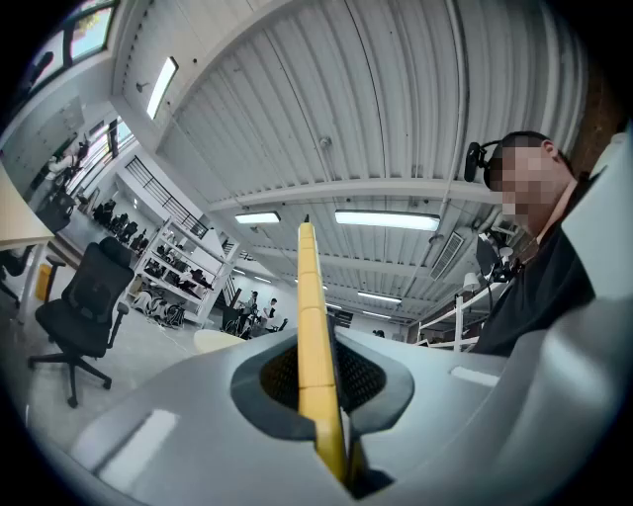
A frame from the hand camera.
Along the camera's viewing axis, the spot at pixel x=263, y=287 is 23.0 ft out.
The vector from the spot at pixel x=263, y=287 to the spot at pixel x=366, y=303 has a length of 16.1 ft.
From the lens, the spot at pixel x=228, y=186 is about 8.5 ft away.
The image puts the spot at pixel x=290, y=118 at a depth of 4.2 ft.
